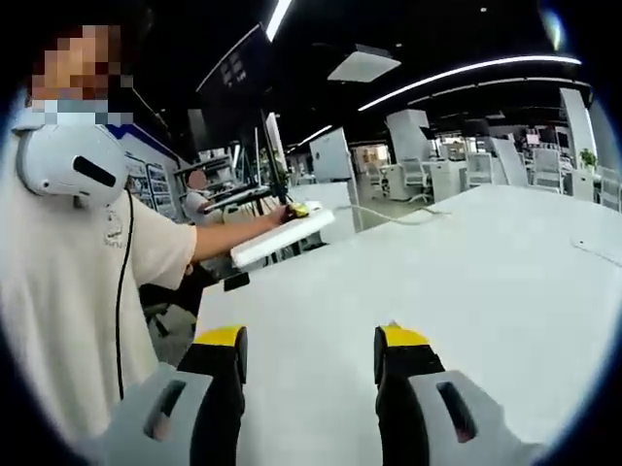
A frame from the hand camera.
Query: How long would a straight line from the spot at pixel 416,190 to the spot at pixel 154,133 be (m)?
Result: 5.40 m
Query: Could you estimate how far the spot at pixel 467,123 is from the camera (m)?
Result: 2.51 m
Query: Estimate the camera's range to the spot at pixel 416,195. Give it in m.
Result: 3.72 m
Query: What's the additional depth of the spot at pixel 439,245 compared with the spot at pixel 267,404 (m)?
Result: 0.19 m
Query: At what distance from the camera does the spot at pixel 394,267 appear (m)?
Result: 0.28 m
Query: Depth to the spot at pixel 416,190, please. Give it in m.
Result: 3.73 m
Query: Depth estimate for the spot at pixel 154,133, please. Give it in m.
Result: 2.72 m
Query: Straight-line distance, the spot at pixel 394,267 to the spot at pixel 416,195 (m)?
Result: 4.08 m
